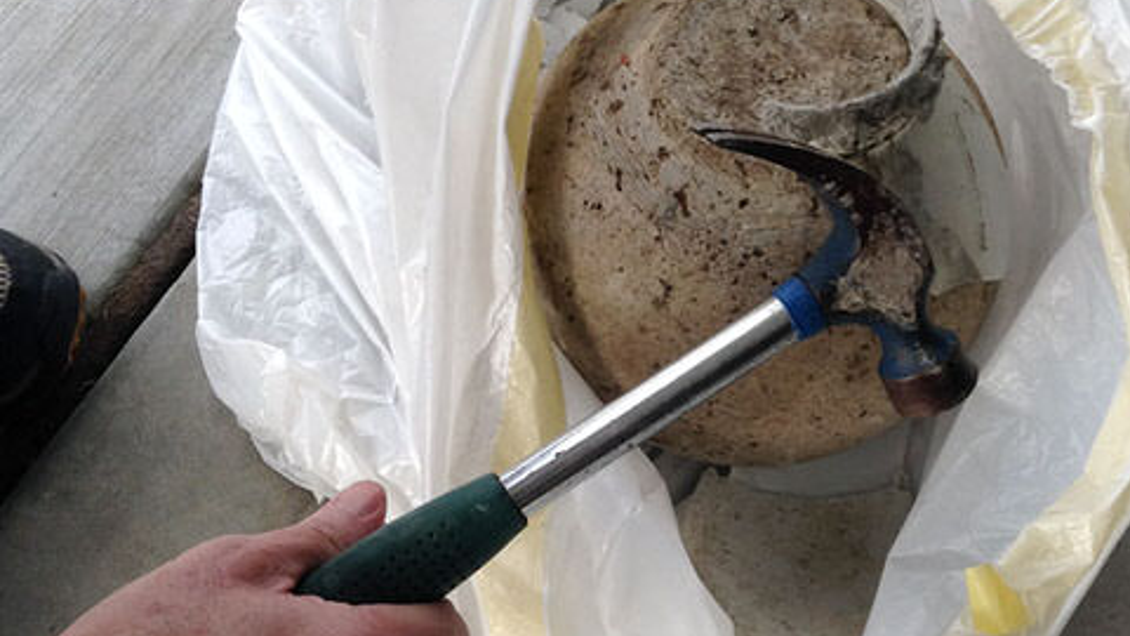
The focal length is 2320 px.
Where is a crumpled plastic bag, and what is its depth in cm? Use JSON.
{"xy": [443, 265], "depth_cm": 91.6}
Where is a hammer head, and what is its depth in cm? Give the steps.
Position in the image: (872, 274)
Endpoints: (778, 137), (954, 406)
Span in the image = sqrt((954 - 778)^2 + (406 - 137)^2) = 321 px
True span: about 12.4 cm
Distance = focal length * true span / span in the image = 2320 * 12.4 / 321 = 89.6 cm
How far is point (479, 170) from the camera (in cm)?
93.0
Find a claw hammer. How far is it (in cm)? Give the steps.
Position in the image: (799, 309)
Endpoints: (300, 592), (926, 243)
Span in the image = sqrt((926 - 300)^2 + (592 - 243)^2) = 717 px
True span: about 27.3 cm
Distance = focal length * true span / span in the image = 2320 * 27.3 / 717 = 88.3 cm
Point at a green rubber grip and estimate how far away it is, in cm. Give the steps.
Position in the image: (422, 550)
Endpoints: (297, 592), (516, 507)
Span in the image = sqrt((516 - 297)^2 + (592 - 507)^2) = 235 px
True span: about 8.4 cm
Distance = focal length * true span / span in the image = 2320 * 8.4 / 235 = 82.9 cm
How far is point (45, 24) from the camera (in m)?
1.274
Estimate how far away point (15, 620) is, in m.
1.127
